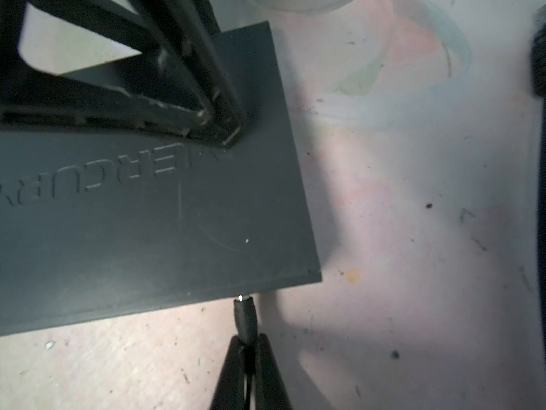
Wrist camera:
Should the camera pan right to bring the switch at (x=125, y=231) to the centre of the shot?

No

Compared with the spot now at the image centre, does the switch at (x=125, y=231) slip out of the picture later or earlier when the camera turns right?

Earlier

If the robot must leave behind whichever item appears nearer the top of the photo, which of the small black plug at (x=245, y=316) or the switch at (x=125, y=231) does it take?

The small black plug

